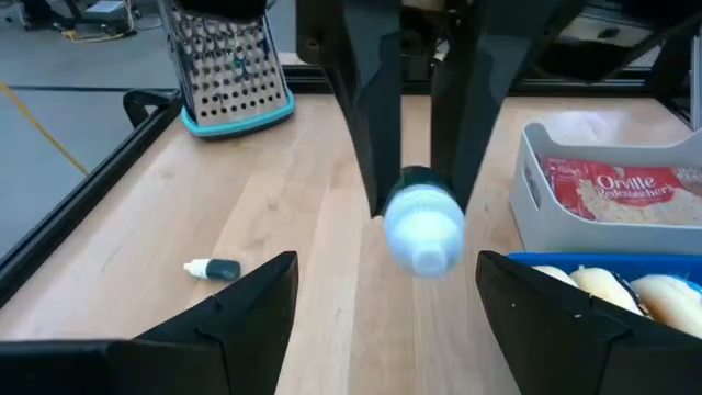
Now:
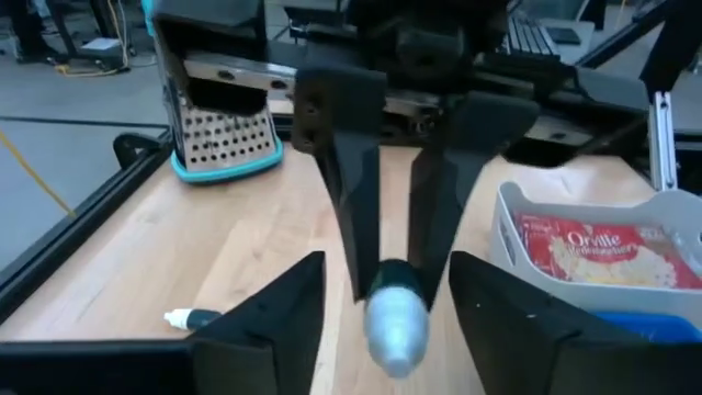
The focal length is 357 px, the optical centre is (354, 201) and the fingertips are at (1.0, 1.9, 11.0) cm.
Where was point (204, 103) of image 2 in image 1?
[198, 9]
